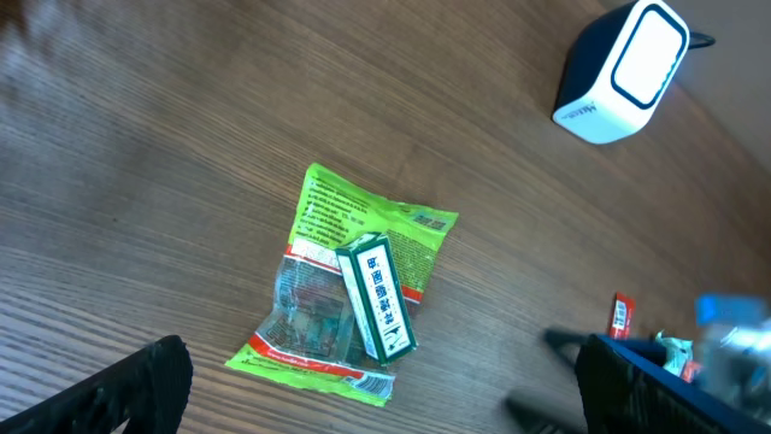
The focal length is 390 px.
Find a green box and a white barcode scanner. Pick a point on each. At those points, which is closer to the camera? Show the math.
Green box: at (365, 258), depth: about 28.4 cm
White barcode scanner: at (630, 47), depth: about 37.2 cm
Compare the depths: 28.4 < 37.2
Answer: green box
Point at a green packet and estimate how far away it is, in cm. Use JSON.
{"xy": [304, 351], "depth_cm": 28.2}
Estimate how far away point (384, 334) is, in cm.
29.3
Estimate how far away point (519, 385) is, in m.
0.411
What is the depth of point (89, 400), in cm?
6.5
